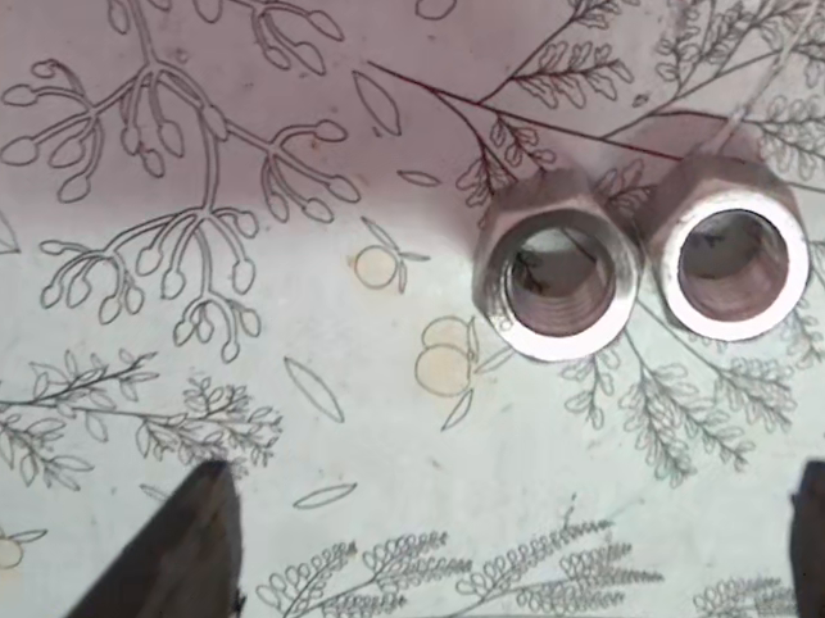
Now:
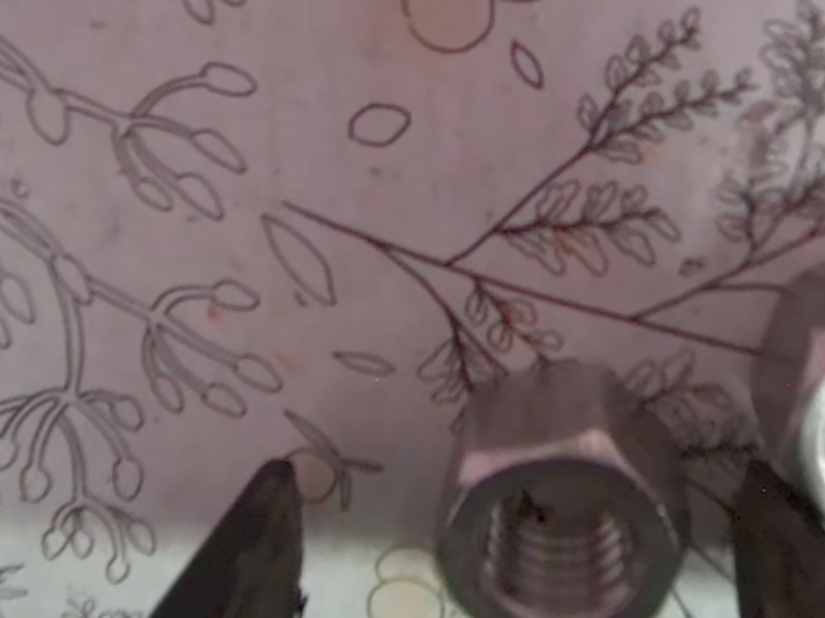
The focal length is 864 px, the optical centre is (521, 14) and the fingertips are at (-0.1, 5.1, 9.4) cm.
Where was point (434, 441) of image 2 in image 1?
[466, 235]
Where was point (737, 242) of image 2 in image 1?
[669, 82]
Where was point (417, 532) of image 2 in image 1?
[452, 307]
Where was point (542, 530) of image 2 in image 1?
[541, 297]
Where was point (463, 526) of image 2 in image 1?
[486, 294]
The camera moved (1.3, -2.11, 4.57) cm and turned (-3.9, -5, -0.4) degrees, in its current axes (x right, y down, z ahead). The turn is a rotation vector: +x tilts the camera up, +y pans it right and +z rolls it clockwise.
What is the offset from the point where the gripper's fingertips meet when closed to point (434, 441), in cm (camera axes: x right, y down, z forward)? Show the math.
Same point in image 1: (466, 235)
Lens distortion: small
Without the rotation = (466, 235) rotated by (3.9, 5, 0.4) degrees = (540, 173)
Disparity in y = 173 - 441 = -268 px
Pixels from centre = 173 - 14 = 159 px
Depth = (focal length × move down - pixels from centre × move ahead) / disparity = (864 × (-2.11) - 159 × 4.57) / (-268) = (-1823.04 - 726.63) / (-268) = -2549.67 / (-268) = 9.5 cm
Right of the camera ≈ -1.0 cm
Down from the camera ≈ 4.4 cm
Offset = (right, down, depth) - fingertips = (-1.0, 4.4, 9.5) - (-0.1, 5.1, 9.4) = (-0.9, -0.7, 0.1) cm
Would the fingertips close on that exact spot? yes
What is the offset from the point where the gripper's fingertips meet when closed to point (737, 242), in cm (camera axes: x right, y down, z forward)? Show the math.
Same point in image 1: (669, 82)
Lens distortion: small
Without the rotation = (669, 82) rotated by (3.9, 5, 0.4) degrees = (747, 25)
Disparity in y = 25 - 242 = -217 px
Pixels from centre = 25 - 14 = 11 px
Depth = (focal length × move down - pixels from centre × move ahead) / disparity = (864 × (-2.11) - 11 × 4.57) / (-217) = (-1823.04 - 50.27) / (-217) = -1873.31 / (-217) = 8.6 cm
Right of the camera ≈ 2.2 cm
Down from the camera ≈ 2.1 cm
Offset = (right, down, depth) - fingertips = (2.2, 2.1, 8.6) - (-0.1, 5.1, 9.4) = (2.3, -3.0, -0.8) cm
Would the fingertips close on that exact spot? no
